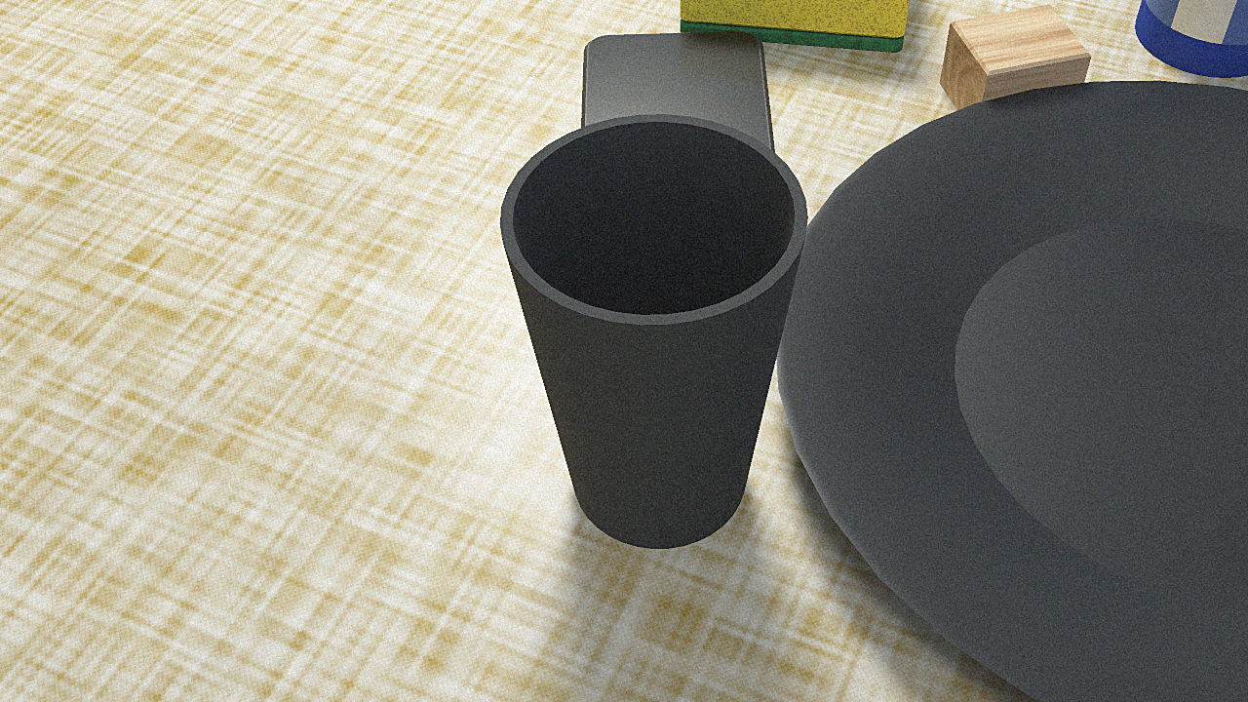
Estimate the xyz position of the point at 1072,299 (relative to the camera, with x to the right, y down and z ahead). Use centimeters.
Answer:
(14.3, -1.6, 42.9)

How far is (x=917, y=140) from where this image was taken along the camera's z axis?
460 millimetres

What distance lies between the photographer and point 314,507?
39.0 cm

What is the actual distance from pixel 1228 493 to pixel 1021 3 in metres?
0.24

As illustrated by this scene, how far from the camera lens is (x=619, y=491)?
35.5 cm

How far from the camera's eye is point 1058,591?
35.3 cm

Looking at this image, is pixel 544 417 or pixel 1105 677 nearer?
pixel 1105 677

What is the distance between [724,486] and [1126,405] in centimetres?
13.0

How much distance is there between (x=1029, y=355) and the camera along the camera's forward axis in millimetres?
414

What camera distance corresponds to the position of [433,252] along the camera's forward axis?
45.9cm

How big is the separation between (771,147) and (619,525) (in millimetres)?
169

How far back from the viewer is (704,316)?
0.29m

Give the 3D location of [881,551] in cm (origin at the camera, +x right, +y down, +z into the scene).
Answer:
(6.8, 5.2, 35.2)

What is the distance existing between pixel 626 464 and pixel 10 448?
0.20m

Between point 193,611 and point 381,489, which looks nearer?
point 193,611

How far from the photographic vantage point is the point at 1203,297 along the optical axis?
428mm

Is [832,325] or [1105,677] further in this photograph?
[832,325]
